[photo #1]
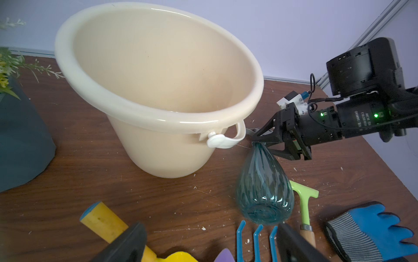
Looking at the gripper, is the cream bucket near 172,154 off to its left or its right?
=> left
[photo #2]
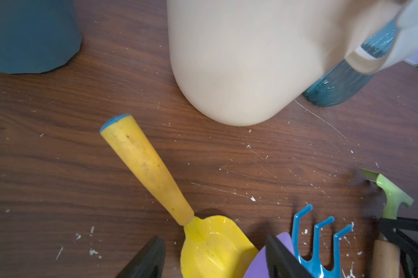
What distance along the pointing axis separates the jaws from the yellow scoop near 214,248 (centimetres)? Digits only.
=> 3.6
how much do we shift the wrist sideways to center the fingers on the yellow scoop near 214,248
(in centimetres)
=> 0.1 right
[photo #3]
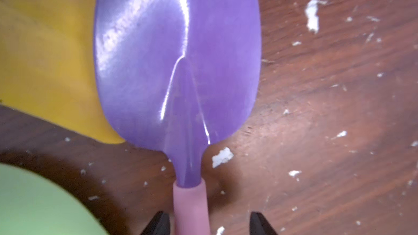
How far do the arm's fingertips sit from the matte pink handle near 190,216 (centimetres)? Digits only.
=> 1.1
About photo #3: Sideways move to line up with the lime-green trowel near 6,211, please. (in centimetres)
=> 10.2 left
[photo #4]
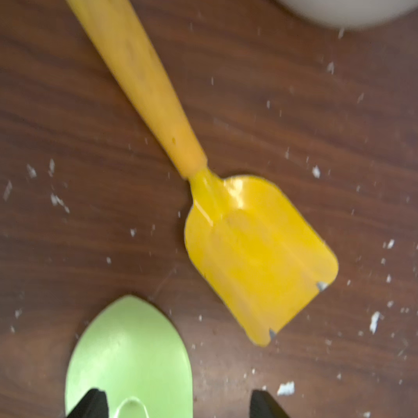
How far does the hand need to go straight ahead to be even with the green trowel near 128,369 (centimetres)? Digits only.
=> 4.7
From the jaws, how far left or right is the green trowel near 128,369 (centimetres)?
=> 2.8 left
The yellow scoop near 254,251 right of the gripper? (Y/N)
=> Y
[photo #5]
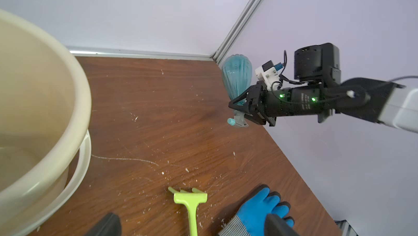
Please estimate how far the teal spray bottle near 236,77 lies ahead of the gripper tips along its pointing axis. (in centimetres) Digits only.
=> 39.9
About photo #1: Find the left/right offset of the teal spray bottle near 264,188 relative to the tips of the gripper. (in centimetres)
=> 8.5 right
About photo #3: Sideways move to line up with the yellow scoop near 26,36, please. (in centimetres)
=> 7.3 left
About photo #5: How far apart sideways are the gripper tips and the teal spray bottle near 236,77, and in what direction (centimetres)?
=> 12.4 right
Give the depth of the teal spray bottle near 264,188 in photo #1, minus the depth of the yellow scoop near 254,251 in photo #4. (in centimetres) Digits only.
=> 5.5
